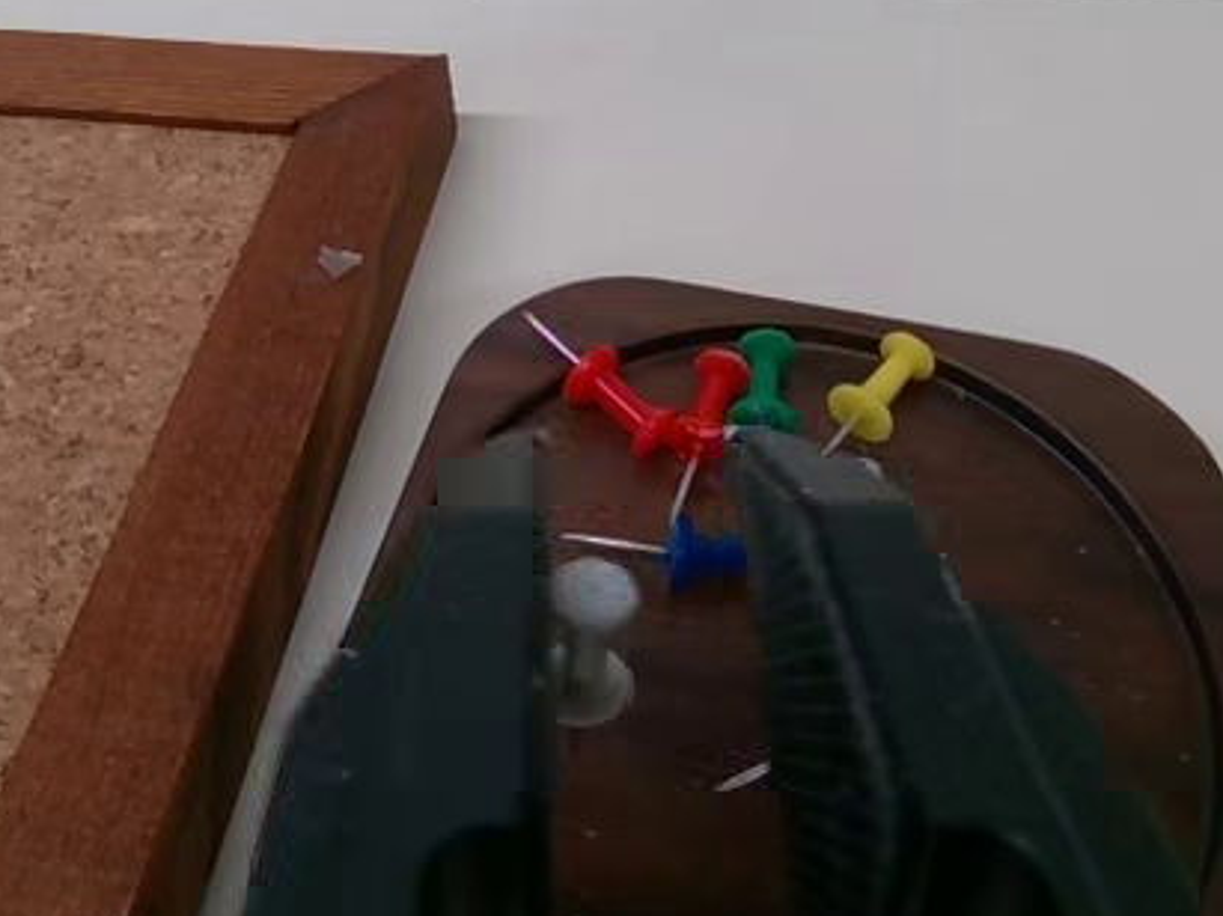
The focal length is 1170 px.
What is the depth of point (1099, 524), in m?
0.132
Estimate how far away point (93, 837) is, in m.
0.116
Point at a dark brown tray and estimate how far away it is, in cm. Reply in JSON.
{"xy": [1078, 510], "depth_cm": 13.3}
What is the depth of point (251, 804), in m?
0.124
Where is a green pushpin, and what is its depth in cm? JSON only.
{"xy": [766, 349], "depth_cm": 14.9}
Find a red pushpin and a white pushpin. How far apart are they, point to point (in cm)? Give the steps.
Red pushpin: pixel (596, 385), depth ≈ 14.6 cm
White pushpin: pixel (596, 593), depth ≈ 11.6 cm
Difference across the image ≈ 2.0 cm
Depth difference = 14.6 - 11.6 = 3.0 cm
Straight-line distance = sqrt(difference across the image^2 + depth difference^2) = sqrt(2.0^2 + 3.0^2) = 3.6 cm
